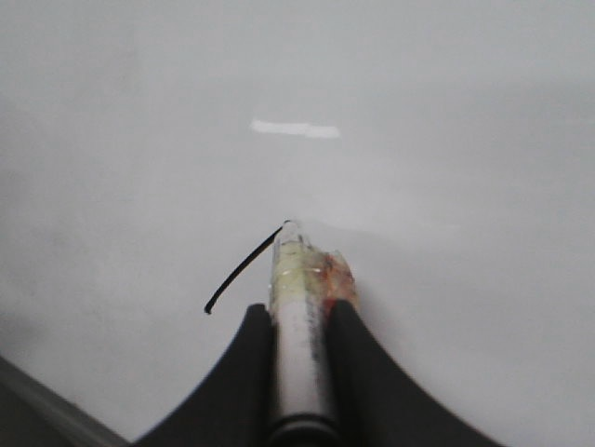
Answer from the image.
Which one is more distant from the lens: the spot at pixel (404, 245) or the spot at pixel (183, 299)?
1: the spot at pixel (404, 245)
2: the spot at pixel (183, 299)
2
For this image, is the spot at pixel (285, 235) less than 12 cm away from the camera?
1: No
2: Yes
1
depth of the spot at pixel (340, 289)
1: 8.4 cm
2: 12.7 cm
2
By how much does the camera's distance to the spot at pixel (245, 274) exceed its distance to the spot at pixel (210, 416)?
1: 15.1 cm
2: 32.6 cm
1
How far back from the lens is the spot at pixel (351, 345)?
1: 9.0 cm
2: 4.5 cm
1
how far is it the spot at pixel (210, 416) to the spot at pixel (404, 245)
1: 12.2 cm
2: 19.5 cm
1
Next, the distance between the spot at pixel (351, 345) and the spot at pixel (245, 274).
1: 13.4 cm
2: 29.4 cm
1
